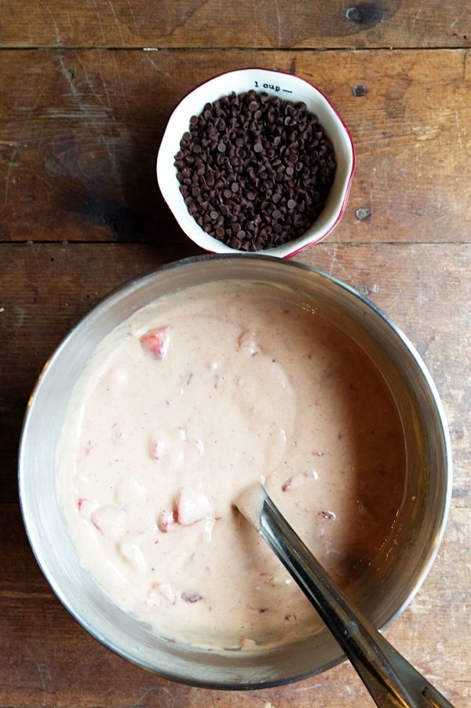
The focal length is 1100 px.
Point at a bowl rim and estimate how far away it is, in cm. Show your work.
Pixel: (100, 309)
Edges: (24, 520), (445, 416)
Apparent span = √((445 − 24)² + (520 − 416)²) = 434 px
Actual span ≈ 21.5 cm
Depth = focal length × actual span ÷ apparent span = 1100 × 21.5 ÷ 434 = 54.5 cm
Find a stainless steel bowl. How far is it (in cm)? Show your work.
Pixel: (383, 576)
Edges: (31, 541), (443, 416)
Apparent span = √((443 − 31)² + (541 − 416)²) = 431 px
Actual span ≈ 22.1 cm
Depth = focal length × actual span ÷ apparent span = 1100 × 22.1 ÷ 431 = 56.4 cm
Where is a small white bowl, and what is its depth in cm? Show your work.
Pixel: (273, 89)
Edges: (160, 144), (353, 159)
Apparent span = √((353 − 160)² + (159 − 144)²) = 194 px
Actual span ≈ 10.7 cm
Depth = focal length × actual span ÷ apparent span = 1100 × 10.7 ÷ 194 = 60.7 cm
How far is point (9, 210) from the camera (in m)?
0.629
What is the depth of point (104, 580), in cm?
58.9
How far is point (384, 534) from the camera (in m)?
0.597
